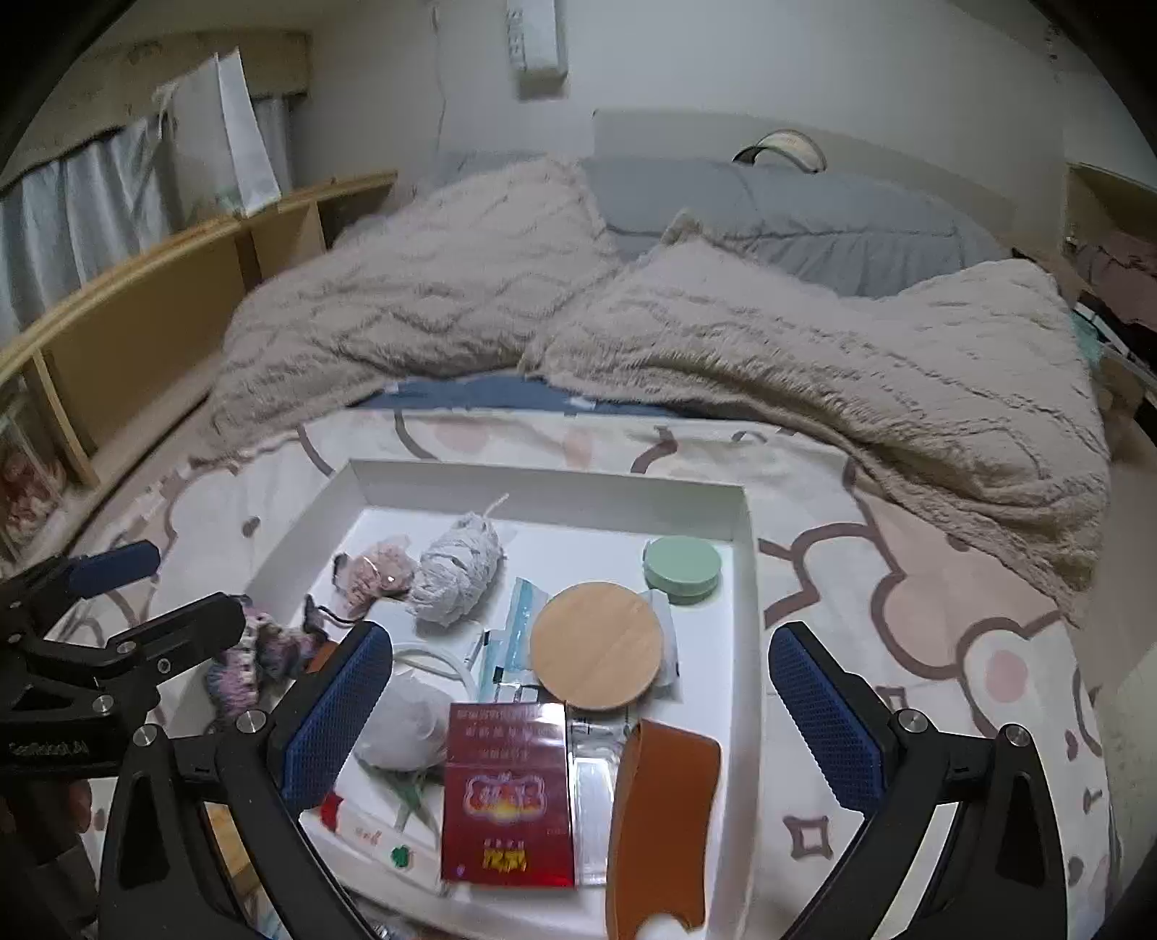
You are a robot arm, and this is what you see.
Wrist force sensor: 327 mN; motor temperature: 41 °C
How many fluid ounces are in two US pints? 32 fluid ounces
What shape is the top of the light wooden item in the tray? Round
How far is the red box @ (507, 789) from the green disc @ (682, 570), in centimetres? approximately 16.8 cm
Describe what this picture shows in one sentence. Black gripper jaws with blue pads reach over a white tray of assorted small items on a bed with a patterned sheet and a fluffy beige blanket.
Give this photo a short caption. Gripper above a tray of small items on a bed
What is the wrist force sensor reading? 327 mN
